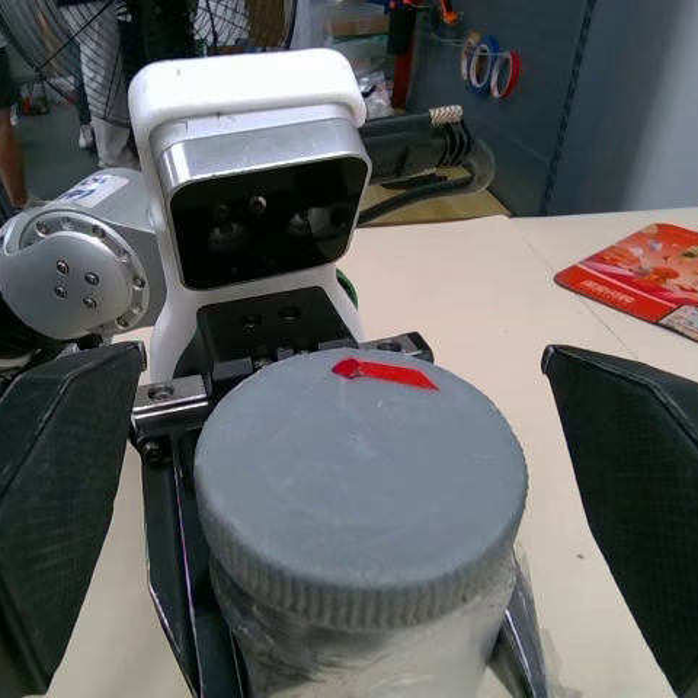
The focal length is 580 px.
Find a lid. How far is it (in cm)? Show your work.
Location: (362, 498)
Endpoints: (197, 489), (525, 489)
Size in pixels = 525 - 197 = 328 px
True size ~ 4.4 cm
Depth = focal length * true size / size in pixels = 580 * 4.4 / 328 = 7.8 cm
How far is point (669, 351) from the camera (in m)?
0.449
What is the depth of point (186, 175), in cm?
10.6
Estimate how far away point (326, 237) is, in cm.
13.8
